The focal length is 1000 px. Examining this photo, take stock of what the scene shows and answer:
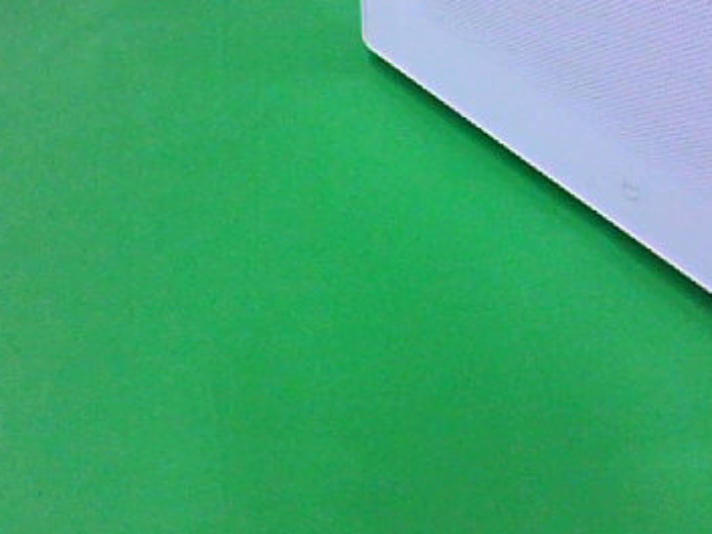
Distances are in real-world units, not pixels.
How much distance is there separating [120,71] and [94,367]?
0.651 ft

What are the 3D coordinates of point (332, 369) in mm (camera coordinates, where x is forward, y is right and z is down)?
(430, -10, 43)

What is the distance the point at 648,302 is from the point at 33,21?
393mm

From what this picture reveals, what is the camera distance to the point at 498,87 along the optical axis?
1.550ft

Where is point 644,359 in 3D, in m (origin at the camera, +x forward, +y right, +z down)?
(0.424, 0.120, 0.038)

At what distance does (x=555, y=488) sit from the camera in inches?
15.41

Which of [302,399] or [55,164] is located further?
[55,164]

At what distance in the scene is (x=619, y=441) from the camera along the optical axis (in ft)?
1.318

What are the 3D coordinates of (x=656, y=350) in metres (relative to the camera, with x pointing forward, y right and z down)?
(0.427, 0.126, 0.035)

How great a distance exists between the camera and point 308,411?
417 millimetres

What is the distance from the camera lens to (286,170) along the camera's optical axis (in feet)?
1.653

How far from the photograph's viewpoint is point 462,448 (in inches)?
15.88

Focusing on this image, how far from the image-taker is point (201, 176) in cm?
50.4

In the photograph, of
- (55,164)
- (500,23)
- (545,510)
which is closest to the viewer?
(545,510)

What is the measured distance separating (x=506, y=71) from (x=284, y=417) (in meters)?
0.188

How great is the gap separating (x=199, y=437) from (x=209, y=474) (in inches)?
0.67

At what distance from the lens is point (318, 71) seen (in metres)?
0.550

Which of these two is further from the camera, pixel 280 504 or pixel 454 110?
pixel 454 110

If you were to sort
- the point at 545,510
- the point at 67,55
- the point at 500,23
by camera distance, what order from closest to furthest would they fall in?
the point at 545,510, the point at 500,23, the point at 67,55

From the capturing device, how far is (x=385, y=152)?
508 millimetres

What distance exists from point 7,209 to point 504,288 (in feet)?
0.815

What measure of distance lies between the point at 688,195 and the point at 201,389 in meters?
0.218

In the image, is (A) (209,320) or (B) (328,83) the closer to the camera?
(A) (209,320)
